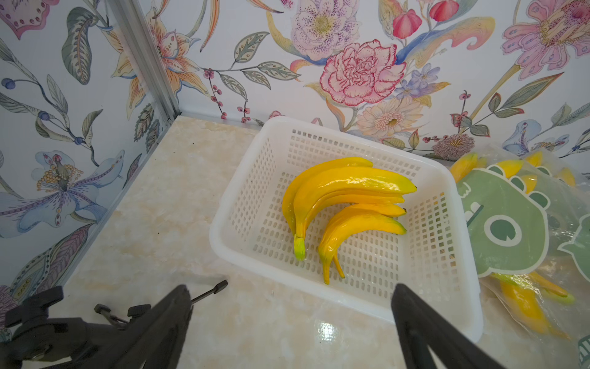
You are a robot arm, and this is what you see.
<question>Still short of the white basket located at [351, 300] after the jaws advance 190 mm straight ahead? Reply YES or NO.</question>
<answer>NO</answer>
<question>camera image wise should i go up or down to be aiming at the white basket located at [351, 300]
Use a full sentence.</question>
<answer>Pointing the TCP at the white basket located at [351, 300] means moving it in the image down.</answer>
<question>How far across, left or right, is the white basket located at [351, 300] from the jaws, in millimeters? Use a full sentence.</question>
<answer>To line the gripper up with the white basket located at [351, 300], it needs to move 69 mm right.</answer>
